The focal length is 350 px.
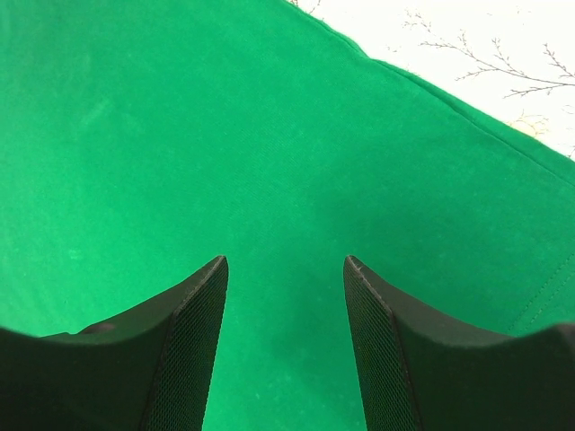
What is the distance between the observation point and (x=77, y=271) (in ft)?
0.990

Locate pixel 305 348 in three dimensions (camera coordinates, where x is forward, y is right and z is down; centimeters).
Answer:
(22.7, 1.2, 8.3)

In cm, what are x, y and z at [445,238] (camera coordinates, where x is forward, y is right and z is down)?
(20.0, 8.9, 1.1)

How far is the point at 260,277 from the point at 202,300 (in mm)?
132

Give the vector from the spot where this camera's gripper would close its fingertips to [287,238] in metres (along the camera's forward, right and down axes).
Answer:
(0.085, 0.001, -0.007)

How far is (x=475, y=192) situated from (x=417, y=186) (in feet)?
0.102

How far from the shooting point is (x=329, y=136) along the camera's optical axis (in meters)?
0.226

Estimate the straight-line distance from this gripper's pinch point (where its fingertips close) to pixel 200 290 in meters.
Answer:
0.049

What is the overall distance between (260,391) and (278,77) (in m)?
0.213

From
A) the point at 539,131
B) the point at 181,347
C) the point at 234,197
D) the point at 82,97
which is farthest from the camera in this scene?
the point at 82,97

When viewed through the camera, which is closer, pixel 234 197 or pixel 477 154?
pixel 477 154

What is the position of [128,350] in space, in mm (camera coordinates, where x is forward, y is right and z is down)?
(61, -28, 23)

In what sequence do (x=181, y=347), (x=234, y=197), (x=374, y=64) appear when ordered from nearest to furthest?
(x=181, y=347), (x=374, y=64), (x=234, y=197)

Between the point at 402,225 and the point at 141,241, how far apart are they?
0.646 feet

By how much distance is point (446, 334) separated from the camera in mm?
70

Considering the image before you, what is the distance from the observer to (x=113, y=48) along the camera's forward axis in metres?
0.296

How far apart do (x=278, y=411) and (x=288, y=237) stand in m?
0.116

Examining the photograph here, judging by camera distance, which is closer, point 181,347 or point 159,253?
point 181,347

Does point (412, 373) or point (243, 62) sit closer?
point (412, 373)

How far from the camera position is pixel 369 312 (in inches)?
4.15

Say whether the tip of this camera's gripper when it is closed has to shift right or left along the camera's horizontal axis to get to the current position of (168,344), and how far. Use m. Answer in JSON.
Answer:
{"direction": "left", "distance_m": 0.026}

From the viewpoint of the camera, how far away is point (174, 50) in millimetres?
273

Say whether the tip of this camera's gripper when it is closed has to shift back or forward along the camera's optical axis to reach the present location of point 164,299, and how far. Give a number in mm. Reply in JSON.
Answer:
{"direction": "back", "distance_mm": 53}

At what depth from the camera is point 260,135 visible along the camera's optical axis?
24.4 cm

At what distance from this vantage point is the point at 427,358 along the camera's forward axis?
0.201 ft

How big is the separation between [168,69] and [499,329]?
11.26 inches

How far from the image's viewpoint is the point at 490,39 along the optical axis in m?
0.197
